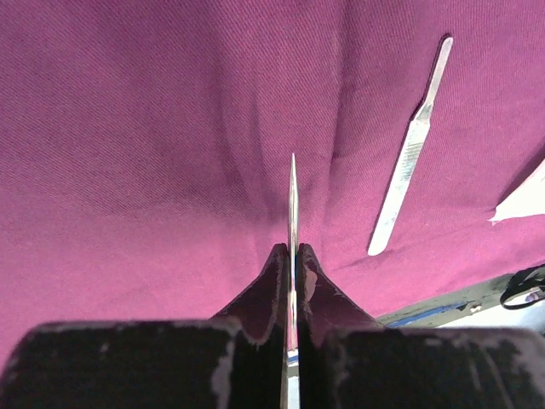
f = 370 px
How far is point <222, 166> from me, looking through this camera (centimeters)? Looking through the camera, point <222, 166> is about 12.3 centimeters away.
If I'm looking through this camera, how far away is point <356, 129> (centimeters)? Measured from the camera, point <356, 129> is 12.6 centimeters away.
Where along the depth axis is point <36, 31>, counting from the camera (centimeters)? Point <36, 31> appears at a camera distance of 8.0 centimeters.
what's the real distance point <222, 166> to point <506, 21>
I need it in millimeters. The distance separating point <222, 166> and point <506, 21> is roughly 99 millimeters.
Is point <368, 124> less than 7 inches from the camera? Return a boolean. True
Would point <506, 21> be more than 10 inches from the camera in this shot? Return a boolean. False
